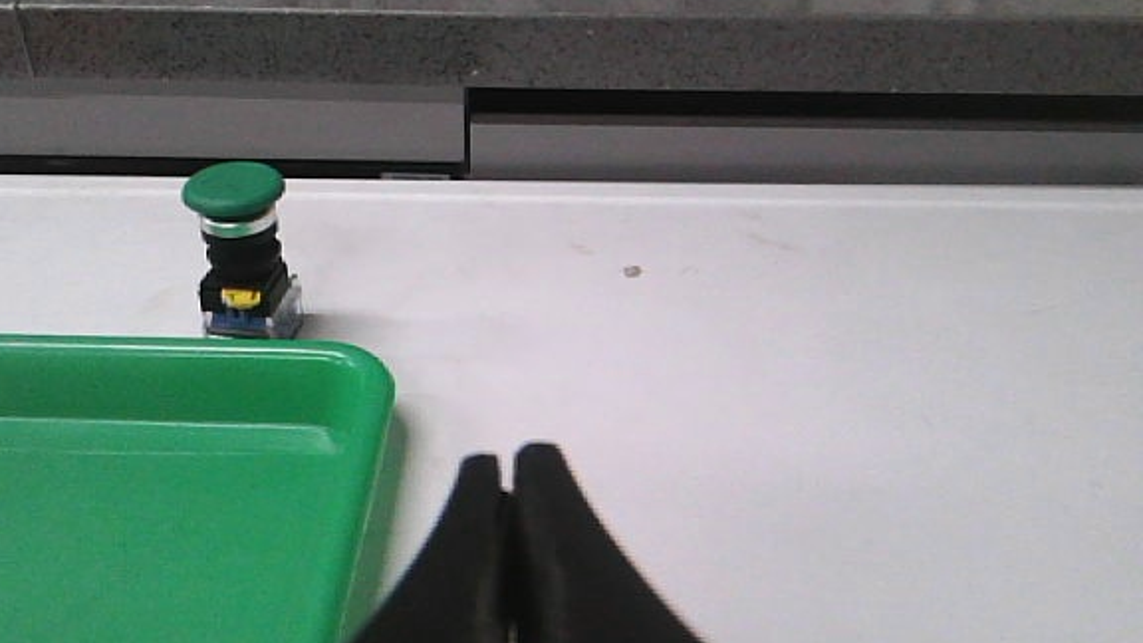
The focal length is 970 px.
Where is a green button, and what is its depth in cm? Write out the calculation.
Pixel: (237, 189)
Edge pixels: (183, 190), (282, 190)
Size in pixels = 282 - 183 = 99 px
Physical size ≈ 3.7 cm
Depth = focal length · physical size / size in pixels = 970 · 3.7 / 99 = 36.3 cm
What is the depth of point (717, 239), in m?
0.493
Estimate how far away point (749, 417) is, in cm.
37.8
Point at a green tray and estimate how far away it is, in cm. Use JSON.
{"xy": [118, 522], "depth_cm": 33.0}
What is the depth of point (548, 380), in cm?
39.7
